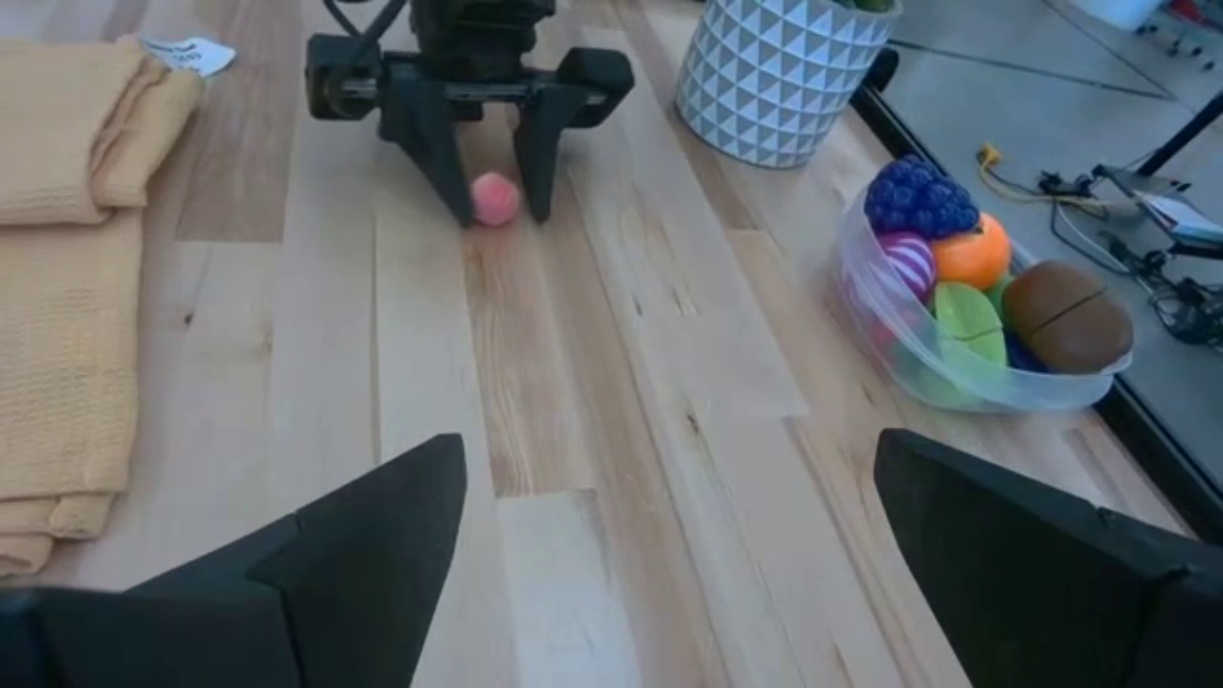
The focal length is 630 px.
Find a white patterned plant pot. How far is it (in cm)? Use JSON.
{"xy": [778, 58], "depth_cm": 41.9}
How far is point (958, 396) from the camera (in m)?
0.340
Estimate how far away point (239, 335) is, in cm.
26.9
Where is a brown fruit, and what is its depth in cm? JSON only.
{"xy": [1072, 325], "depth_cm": 33.5}
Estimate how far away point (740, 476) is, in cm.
29.7
